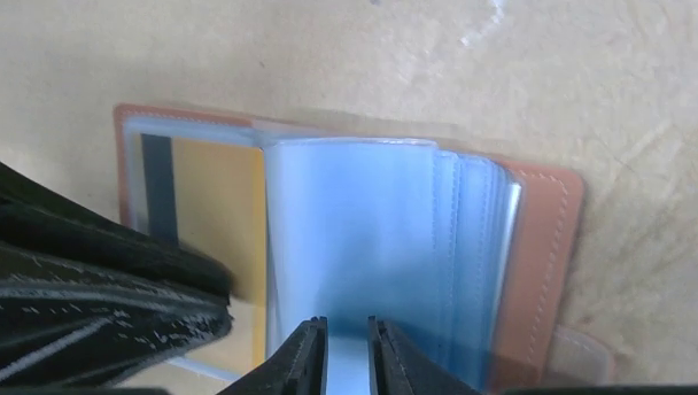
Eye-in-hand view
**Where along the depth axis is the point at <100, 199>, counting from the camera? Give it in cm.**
21.2 cm.

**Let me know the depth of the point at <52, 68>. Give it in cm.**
20.9 cm.

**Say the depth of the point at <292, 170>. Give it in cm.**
15.3 cm.

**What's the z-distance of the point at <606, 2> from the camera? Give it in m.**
0.113 m.

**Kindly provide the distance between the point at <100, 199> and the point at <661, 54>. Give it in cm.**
20.5 cm.

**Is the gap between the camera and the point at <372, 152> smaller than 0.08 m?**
No.

